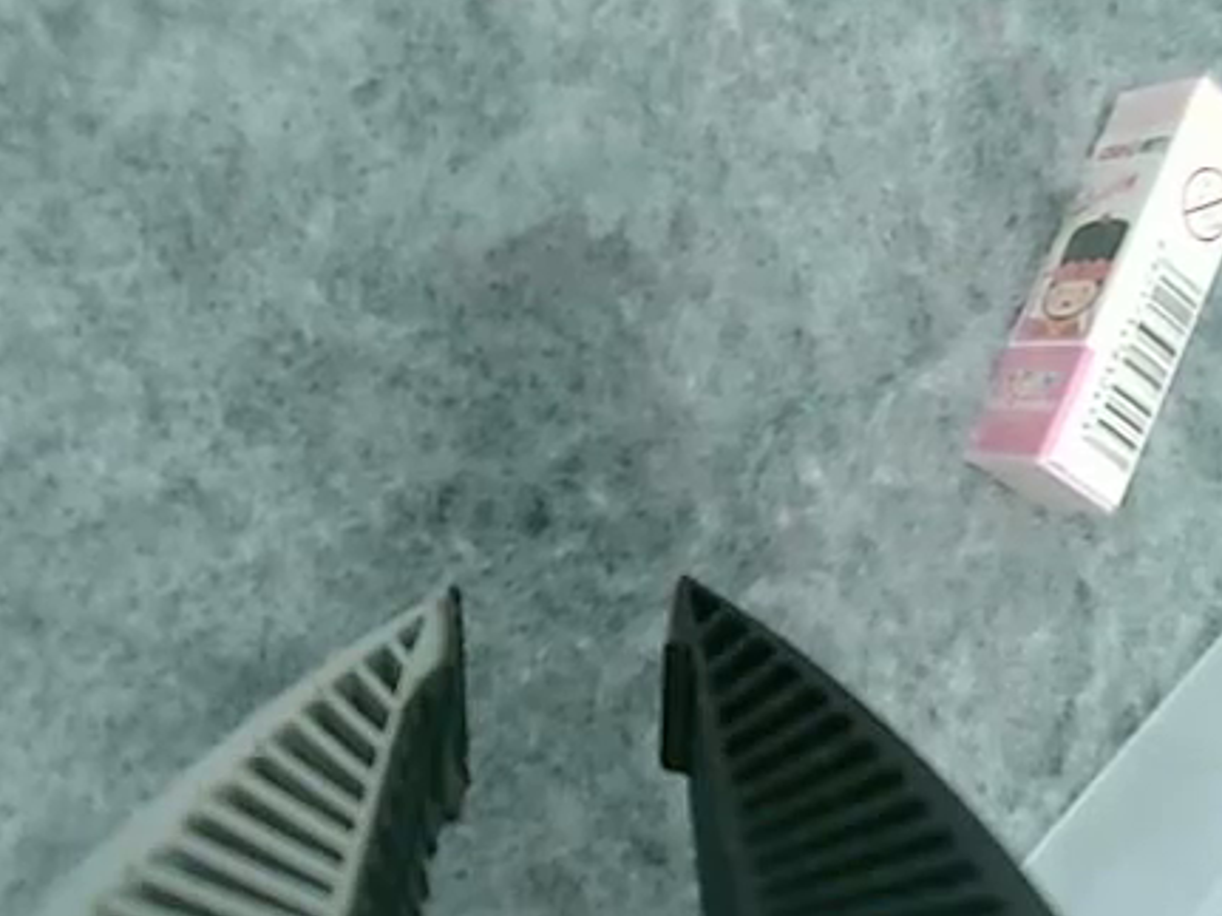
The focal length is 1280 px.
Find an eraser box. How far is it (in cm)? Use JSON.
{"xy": [1121, 293], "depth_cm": 20.0}
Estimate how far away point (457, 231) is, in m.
0.17
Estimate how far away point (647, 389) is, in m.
0.18
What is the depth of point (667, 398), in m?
0.18
